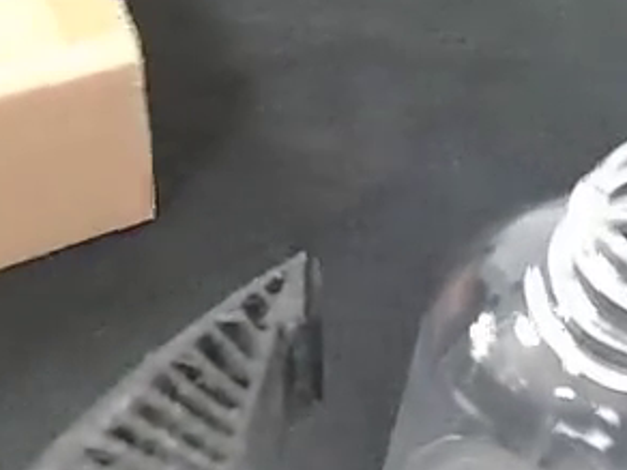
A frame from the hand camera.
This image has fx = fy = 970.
distance camera pixel 578,22
a) 11.4 cm
b) 2.4 cm
c) 25.1 cm
d) 5.2 cm

c)

Determine the distance from pixel 119,41 to pixel 357,101.
a) 7.8 cm
b) 14.3 cm
c) 4.2 cm

a)

Tell me the distance between the camera and pixel 357,101.
a) 44.6 cm
b) 12.1 cm
c) 23.3 cm

c)

Tell me the distance between the camera and pixel 110,127.
a) 31.7 cm
b) 18.1 cm
c) 10.4 cm
d) 5.9 cm

b)

What is the depth value of pixel 22,387?
a) 19.2 cm
b) 12.7 cm
c) 8.4 cm

a)

Please compute the straight-line distance between pixel 168,140 and pixel 22,387.
a) 6.2 cm
b) 3.0 cm

a)

How far does pixel 119,41 lie from the point of view of this shot?
a) 16.8 cm
b) 8.6 cm

a)

distance from camera to pixel 168,140?
a) 43.8 cm
b) 22.4 cm
c) 85.7 cm
d) 167.6 cm

b)

